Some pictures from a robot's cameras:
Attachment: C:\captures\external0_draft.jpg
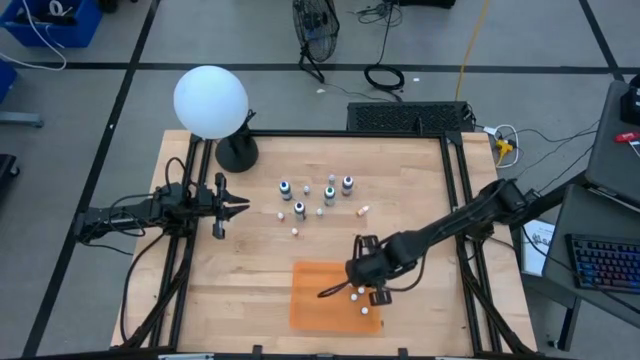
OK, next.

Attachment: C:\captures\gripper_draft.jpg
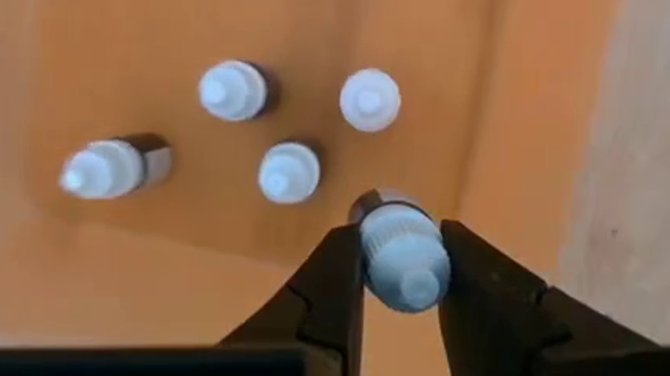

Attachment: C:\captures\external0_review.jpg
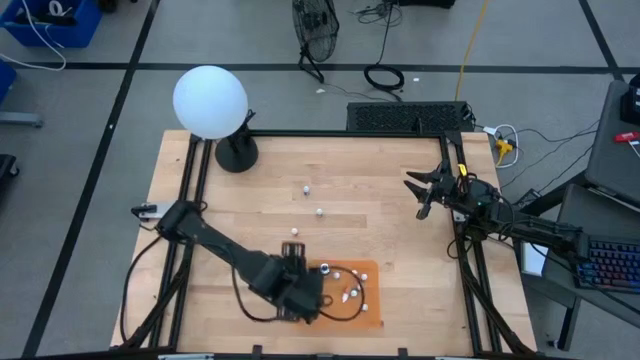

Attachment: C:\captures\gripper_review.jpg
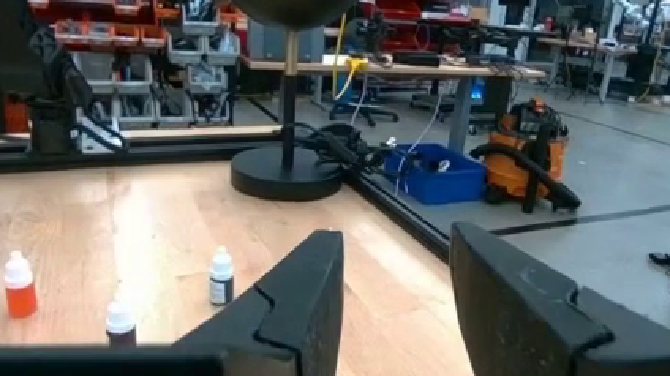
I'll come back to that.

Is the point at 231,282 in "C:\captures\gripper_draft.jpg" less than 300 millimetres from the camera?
yep
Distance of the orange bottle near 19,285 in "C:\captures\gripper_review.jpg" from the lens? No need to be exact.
The depth is 393 millimetres.
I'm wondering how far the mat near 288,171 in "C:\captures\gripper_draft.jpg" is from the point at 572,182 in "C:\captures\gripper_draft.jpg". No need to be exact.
97 millimetres or so.
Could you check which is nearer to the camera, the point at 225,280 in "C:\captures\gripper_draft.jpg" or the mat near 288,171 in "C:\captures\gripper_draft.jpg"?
Pretty sure it's the mat near 288,171 in "C:\captures\gripper_draft.jpg".
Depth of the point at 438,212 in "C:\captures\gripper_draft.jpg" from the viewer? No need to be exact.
Looks like 176 millimetres.
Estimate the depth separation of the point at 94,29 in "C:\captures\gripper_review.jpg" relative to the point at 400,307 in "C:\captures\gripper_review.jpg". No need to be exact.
The point at 94,29 in "C:\captures\gripper_review.jpg" sits 1825 millimetres further back.
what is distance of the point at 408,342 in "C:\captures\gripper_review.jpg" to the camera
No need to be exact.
The camera is 403 millimetres from the point at 408,342 in "C:\captures\gripper_review.jpg".
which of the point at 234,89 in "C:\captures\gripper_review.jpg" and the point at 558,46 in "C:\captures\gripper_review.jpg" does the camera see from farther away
The point at 558,46 in "C:\captures\gripper_review.jpg" is farther.
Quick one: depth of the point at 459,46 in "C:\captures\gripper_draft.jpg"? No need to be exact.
Approximately 168 millimetres.
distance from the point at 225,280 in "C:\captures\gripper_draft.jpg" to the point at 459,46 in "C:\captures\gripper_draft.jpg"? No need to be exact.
Around 115 millimetres, point to point.
